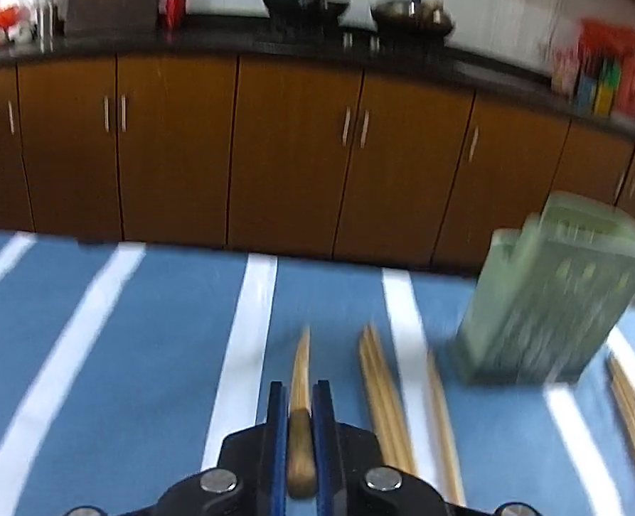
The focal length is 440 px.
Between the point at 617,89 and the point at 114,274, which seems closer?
the point at 114,274

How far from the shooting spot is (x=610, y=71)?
1610 mm

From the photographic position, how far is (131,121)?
1.264 m

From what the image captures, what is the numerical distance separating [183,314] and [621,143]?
5.872ft

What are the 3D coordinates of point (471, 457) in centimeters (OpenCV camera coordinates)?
(10.6, 13.3, 26.2)

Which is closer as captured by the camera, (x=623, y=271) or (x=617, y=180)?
(x=623, y=271)

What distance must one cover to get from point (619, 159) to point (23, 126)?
2.243m

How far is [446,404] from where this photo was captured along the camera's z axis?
30.4cm

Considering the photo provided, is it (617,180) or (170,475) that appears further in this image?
(617,180)

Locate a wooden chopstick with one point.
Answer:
(299, 430)

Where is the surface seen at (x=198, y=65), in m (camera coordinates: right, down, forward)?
(-0.353, -0.588, 1.200)

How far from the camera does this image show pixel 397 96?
1307mm

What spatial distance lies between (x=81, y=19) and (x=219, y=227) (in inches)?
44.24

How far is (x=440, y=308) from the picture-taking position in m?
0.406

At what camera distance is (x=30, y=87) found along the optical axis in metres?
1.145

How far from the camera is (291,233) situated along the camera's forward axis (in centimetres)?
154.0

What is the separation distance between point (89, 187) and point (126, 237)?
23.3cm

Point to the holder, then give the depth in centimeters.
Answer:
[550, 309], 28.2 centimeters

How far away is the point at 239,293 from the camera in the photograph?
37.7cm
